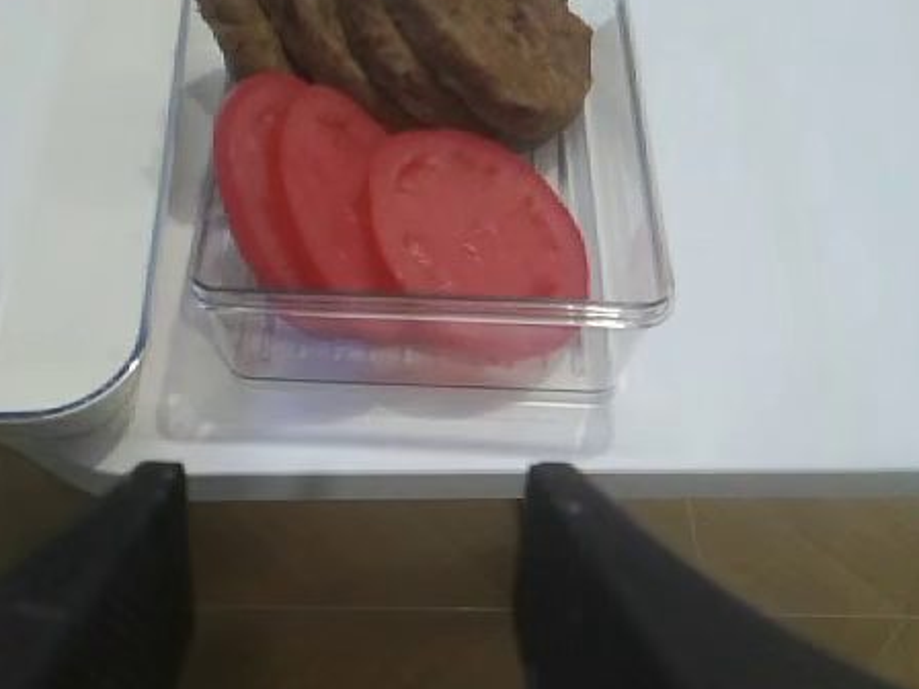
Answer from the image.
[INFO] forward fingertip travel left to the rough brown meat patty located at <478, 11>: 25.2 centimetres
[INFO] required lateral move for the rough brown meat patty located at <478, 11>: right
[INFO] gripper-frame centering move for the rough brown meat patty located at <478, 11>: 4.3 centimetres to the right / 4.3 centimetres up
